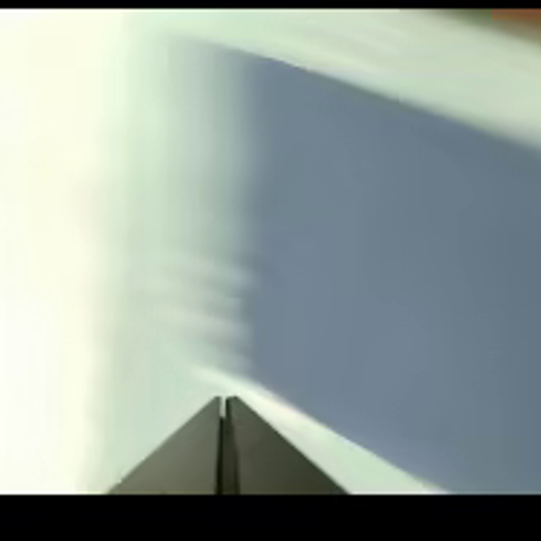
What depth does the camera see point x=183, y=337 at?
About 44.5cm from the camera.
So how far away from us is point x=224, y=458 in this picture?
Its depth is about 17.5cm.
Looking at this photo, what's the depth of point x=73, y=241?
Estimated at 46.6cm.
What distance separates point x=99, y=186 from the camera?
The depth is 45.2cm.
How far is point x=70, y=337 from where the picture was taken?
Around 48.1cm.
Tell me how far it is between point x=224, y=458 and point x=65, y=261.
Just about 33.0cm.
